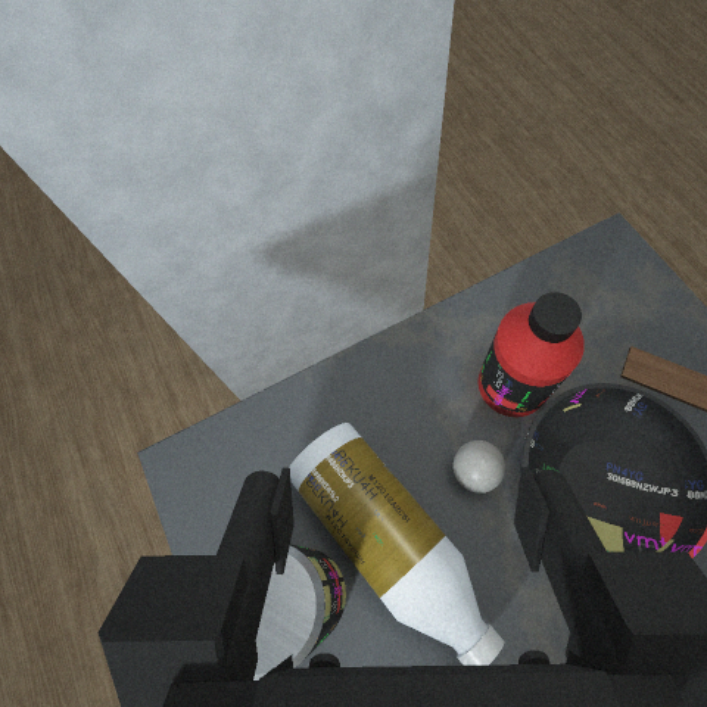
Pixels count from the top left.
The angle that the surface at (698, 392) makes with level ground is 0°.
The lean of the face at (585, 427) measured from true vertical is 62°.
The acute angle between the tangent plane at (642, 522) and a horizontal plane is 27°.
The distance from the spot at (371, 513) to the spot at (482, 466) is 3.5 in.
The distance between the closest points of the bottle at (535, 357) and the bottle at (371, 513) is 4.1 in.
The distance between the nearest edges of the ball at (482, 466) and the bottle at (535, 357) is 1.3 in.
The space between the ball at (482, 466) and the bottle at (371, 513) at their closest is 1.4 in.
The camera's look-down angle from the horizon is 66°.
